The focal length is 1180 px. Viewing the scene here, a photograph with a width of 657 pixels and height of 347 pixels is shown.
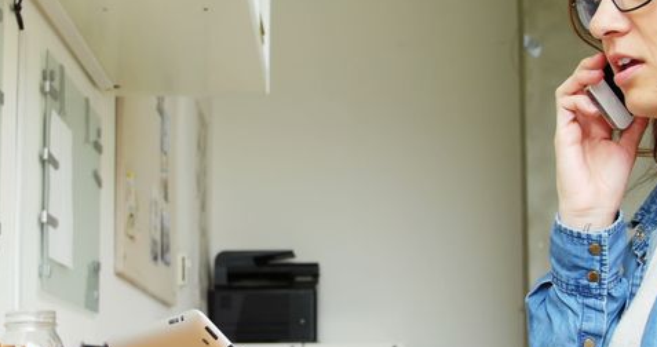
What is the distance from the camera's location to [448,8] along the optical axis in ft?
18.7

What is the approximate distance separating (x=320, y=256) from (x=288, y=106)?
0.74 metres

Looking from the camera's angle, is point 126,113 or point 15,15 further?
point 126,113

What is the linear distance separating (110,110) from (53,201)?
71cm

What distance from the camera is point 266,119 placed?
564cm

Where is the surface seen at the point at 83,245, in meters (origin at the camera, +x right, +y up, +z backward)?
(-0.56, -0.16, -2.67)

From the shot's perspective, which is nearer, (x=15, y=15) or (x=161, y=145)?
(x=15, y=15)

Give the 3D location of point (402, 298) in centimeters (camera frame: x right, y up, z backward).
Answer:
(35, -58, -546)

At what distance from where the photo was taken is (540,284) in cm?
155

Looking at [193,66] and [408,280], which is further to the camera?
[408,280]

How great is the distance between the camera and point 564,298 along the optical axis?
1477mm

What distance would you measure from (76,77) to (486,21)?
3.35 m

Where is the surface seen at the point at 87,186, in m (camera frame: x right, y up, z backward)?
(-0.55, -0.03, -2.72)

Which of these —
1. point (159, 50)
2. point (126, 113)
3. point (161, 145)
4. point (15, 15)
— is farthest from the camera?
point (161, 145)

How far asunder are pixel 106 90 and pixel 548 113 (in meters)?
2.07

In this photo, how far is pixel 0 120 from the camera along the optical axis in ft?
6.78

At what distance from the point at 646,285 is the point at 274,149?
432cm

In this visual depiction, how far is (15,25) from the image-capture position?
216cm

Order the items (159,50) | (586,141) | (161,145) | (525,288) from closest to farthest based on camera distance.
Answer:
(586,141)
(159,50)
(161,145)
(525,288)

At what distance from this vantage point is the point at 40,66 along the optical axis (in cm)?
231

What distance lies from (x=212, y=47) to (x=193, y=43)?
0.04 metres

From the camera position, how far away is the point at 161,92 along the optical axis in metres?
3.04

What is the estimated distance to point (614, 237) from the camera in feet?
4.93
